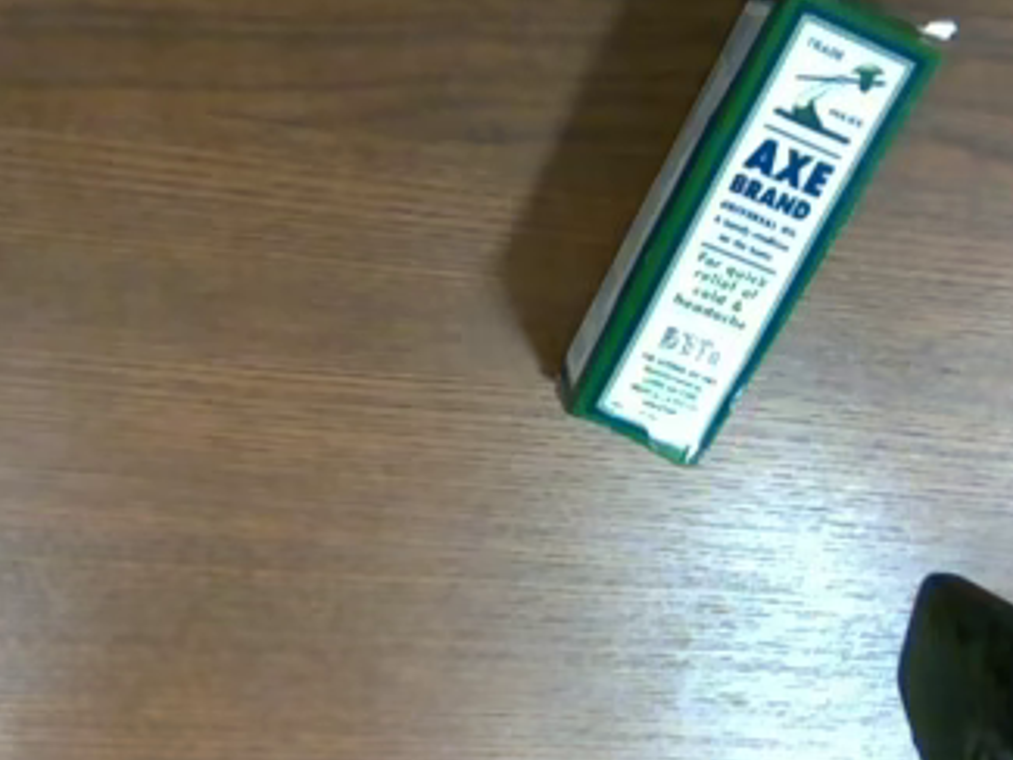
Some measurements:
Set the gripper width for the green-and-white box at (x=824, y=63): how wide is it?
34 mm
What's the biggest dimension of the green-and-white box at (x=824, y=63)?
90 mm
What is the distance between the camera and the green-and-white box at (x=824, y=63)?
180 mm
